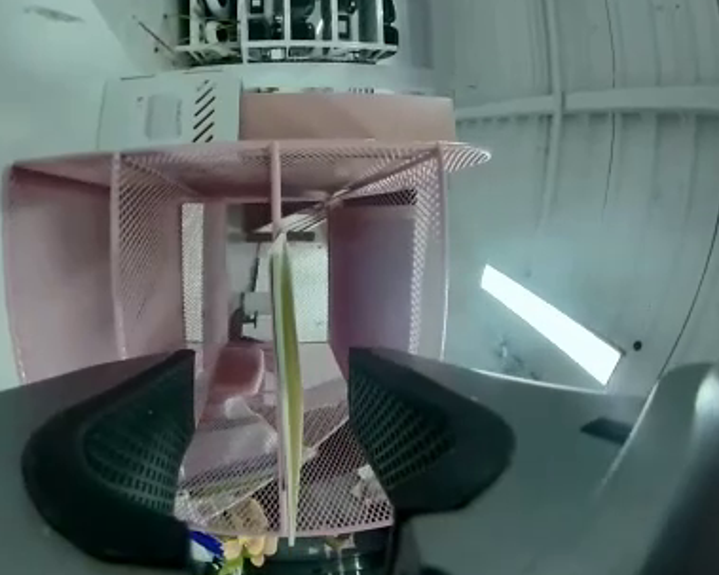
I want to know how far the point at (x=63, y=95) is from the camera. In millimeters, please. about 97 millimeters
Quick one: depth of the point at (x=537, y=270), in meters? about 2.228 meters
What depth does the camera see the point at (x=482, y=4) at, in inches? about 74.4 inches
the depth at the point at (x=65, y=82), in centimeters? about 9.4 centimeters
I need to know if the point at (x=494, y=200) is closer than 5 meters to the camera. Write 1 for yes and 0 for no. 1
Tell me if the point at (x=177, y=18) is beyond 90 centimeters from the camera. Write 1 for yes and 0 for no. 1
